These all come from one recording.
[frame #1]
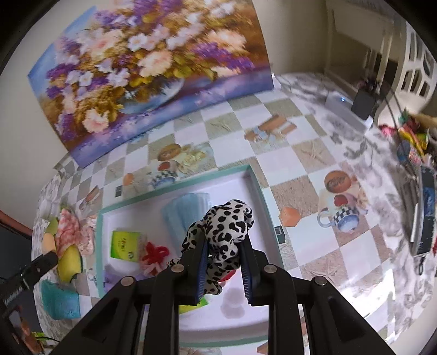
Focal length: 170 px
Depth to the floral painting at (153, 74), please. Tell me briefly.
The depth is 10.7 in.

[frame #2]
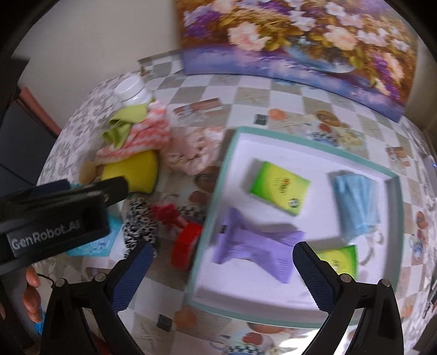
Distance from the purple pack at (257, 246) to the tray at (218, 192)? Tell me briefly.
Somewhere around 3.0 in.

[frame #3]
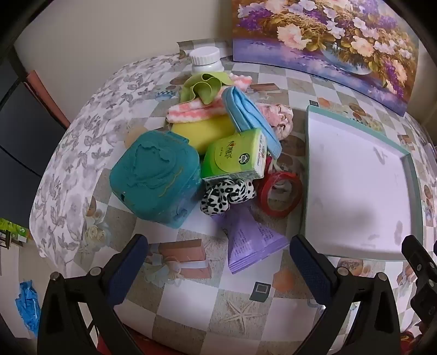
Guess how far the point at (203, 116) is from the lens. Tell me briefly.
Estimated at 8.9 in.

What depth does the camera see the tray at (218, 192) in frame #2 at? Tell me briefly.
I'd estimate 7.6 in.

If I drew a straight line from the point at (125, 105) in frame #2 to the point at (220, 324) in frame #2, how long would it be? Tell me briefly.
Roughly 13.6 in.

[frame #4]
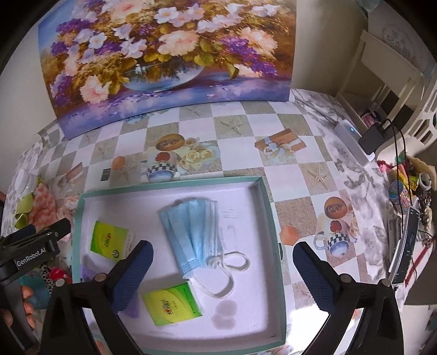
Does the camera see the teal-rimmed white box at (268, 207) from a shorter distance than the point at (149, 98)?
Yes.

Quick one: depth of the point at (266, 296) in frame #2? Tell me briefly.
It's roughly 6.6 in from the lens.

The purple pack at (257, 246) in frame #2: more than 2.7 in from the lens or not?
Yes.

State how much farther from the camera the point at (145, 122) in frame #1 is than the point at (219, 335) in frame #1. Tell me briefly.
The gap is 7.2 in.

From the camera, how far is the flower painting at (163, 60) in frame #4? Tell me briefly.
That's 9.3 in.

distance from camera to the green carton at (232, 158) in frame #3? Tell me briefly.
Close to 5.9 in.

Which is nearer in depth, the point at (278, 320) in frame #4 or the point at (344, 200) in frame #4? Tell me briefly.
That would be the point at (278, 320) in frame #4.

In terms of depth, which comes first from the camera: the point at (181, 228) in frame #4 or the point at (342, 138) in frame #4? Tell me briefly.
The point at (181, 228) in frame #4, by the look of it.

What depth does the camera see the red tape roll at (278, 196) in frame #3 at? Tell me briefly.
About 8.2 in.

